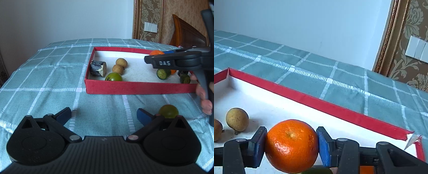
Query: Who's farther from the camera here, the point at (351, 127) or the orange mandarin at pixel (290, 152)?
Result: The point at (351, 127)
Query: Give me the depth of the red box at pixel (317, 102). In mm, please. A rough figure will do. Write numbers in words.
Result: Two hundred seventy-four millimetres
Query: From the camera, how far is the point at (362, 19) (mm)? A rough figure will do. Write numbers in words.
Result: Seven hundred sixty-seven millimetres
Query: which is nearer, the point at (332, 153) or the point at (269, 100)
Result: The point at (332, 153)
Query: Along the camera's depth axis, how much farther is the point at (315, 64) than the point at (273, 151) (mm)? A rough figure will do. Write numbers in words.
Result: Three hundred ninety-four millimetres
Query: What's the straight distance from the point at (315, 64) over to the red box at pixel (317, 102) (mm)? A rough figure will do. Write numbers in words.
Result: Two hundred forty-seven millimetres
